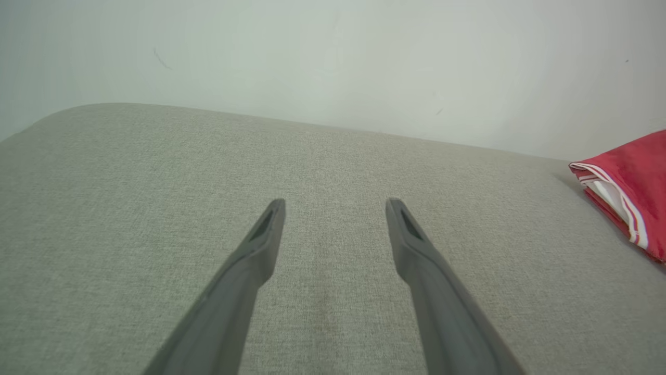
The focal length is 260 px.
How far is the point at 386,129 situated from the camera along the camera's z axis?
563mm

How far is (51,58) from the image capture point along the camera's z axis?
427mm

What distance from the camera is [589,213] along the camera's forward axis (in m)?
0.306

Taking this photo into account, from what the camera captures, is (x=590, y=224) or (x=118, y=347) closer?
(x=118, y=347)

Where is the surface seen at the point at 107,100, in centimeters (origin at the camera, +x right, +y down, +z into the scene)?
(-43.7, -15.8, 48.0)

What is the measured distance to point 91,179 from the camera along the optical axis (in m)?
0.212

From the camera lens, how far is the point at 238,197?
219 millimetres

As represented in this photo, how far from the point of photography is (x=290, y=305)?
158 millimetres

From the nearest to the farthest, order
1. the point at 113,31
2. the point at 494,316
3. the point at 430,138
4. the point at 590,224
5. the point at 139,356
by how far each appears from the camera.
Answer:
1. the point at 139,356
2. the point at 494,316
3. the point at 590,224
4. the point at 113,31
5. the point at 430,138

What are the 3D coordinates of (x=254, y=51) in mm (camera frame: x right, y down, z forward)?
(-135, -233, 451)

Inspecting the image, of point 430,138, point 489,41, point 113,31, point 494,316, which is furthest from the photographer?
point 430,138

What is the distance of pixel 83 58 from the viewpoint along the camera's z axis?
43.3 cm

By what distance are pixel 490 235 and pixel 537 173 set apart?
0.234 meters

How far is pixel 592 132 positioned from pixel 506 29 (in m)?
0.407

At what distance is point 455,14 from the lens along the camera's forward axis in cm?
43.7

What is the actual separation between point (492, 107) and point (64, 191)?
700 millimetres

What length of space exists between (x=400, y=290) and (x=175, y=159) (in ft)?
0.779

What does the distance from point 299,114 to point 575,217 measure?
46.7 centimetres

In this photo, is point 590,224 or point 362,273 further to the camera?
point 590,224

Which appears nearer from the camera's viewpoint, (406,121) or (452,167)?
(452,167)

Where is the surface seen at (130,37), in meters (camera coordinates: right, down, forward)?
(-0.345, -0.250, 0.422)

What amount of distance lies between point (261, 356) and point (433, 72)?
53.4 cm

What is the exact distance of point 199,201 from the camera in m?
0.209
